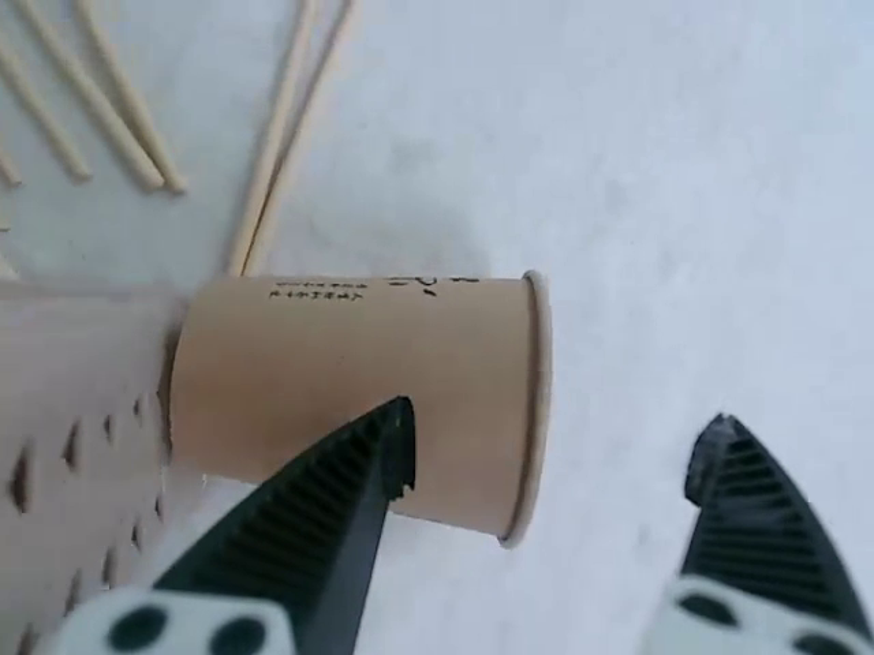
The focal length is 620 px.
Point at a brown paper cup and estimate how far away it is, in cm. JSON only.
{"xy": [283, 358], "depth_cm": 15.6}
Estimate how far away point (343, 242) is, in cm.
20.9
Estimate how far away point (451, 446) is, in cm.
14.5
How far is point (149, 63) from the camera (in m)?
0.200
